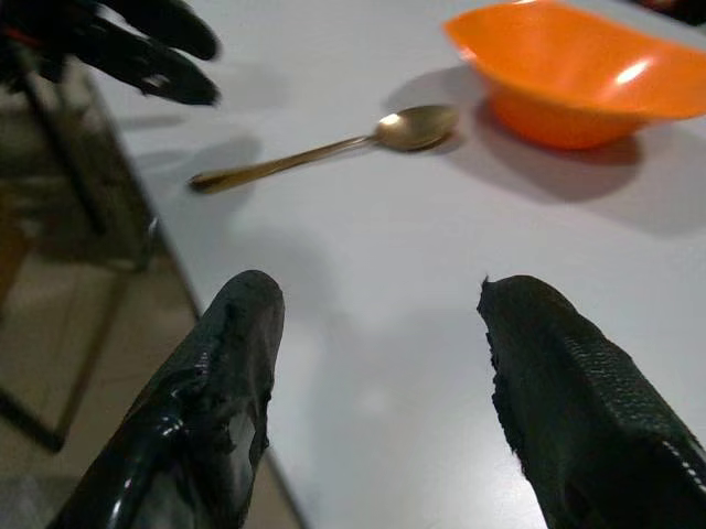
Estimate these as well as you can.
Q: Is point [616, 278] nearer to the camera than point [562, 165], or the other way round?
A: Point [616, 278]
Q: Is point [502, 345] nearer to the camera than point [575, 224], or the other way round?
A: Point [502, 345]
Q: Is point [204, 220] nearer to the camera than point [96, 472], or the other way round?
A: Point [96, 472]
Q: What's the distance from my viewpoint to point [389, 227], in m? Round it.
A: 0.26m
Q: Please estimate how far point [502, 345] lies from point [204, 220]. In m, please. Round it.
A: 0.20m
Q: what is distance between point [575, 224] and point [389, 227]
In m, please. Round it.
A: 0.11m
